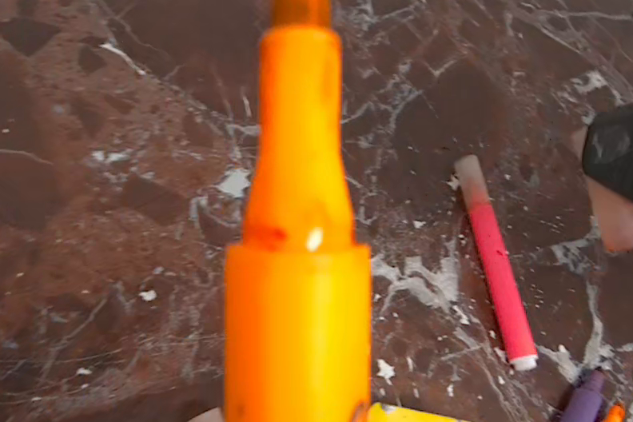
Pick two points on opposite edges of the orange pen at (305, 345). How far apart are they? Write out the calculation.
Real span ~ 1.4 cm
Opposite edges: (226, 345), (369, 345)
Span in the image = 369 - 226 = 143 px
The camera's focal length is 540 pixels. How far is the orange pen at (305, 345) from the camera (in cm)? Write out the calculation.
Distance from the camera = focal length * real span / span in the image = 540 * 1.4 / 143 = 5.3 cm
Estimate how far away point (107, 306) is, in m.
0.24
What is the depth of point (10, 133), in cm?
25.9
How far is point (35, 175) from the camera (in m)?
0.26
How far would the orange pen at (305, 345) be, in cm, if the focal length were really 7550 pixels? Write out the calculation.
Distance from the camera = focal length * real span / span in the image = 7550 * 1.4 / 143 = 73.9 cm
